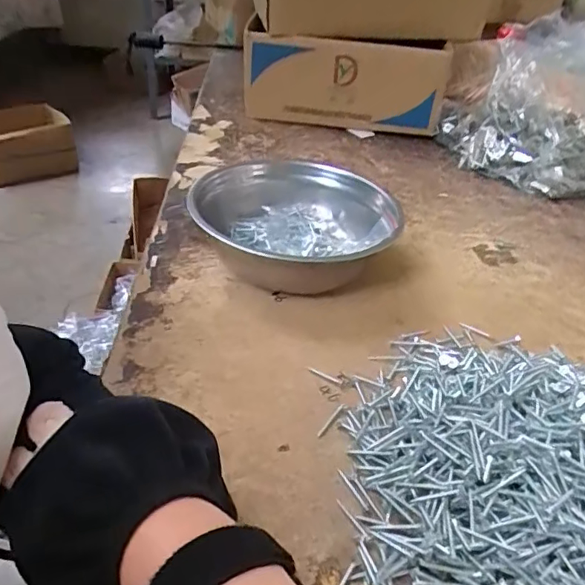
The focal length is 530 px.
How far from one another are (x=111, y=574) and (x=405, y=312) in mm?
351

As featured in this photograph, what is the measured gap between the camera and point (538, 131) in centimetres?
76.1

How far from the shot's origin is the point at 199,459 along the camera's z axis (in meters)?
0.25

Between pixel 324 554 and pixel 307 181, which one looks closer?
pixel 324 554

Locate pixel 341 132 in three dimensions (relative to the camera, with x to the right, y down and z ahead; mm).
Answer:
(83, -267, 892)

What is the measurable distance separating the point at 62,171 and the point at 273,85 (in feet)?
5.93

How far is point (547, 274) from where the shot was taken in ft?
1.92

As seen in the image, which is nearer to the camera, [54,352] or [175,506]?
[175,506]

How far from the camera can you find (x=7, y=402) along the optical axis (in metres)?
0.25

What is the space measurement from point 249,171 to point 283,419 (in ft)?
0.98

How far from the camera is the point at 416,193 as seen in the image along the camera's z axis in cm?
71.8

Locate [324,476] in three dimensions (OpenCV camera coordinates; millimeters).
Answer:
(21, 121, 353)

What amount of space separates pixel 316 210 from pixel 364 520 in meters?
0.36

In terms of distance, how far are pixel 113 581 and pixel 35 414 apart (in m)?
0.10

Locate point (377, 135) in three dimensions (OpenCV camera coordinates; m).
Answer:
(0.144, -0.266, 0.903)

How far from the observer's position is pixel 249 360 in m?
0.43

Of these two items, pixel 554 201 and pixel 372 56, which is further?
pixel 372 56

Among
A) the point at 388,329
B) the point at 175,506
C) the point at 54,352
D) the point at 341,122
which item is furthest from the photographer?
the point at 341,122

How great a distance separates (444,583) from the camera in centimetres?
29.7

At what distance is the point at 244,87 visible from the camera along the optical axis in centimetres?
87.0

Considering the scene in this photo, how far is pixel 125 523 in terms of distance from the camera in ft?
0.68

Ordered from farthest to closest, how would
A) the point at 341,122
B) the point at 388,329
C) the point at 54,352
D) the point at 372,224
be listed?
the point at 341,122, the point at 372,224, the point at 388,329, the point at 54,352

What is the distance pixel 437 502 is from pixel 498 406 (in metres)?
0.08
